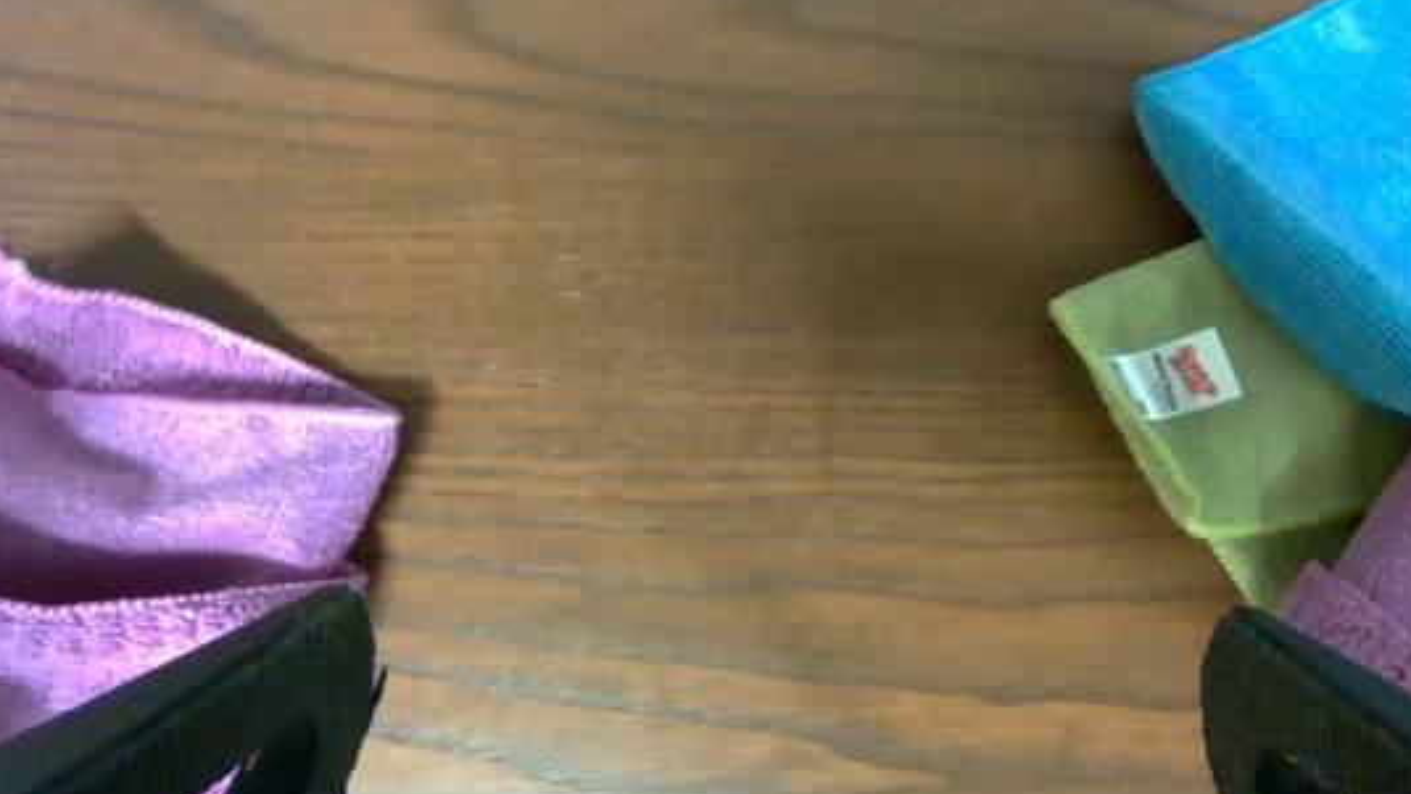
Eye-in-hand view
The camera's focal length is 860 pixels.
For a two-finger grasp, how wide is the white tag? Round it.
Answer: approximately 2 cm
Compute the depth of the white tag in camera coordinates. Round it.
Answer: approximately 24 cm
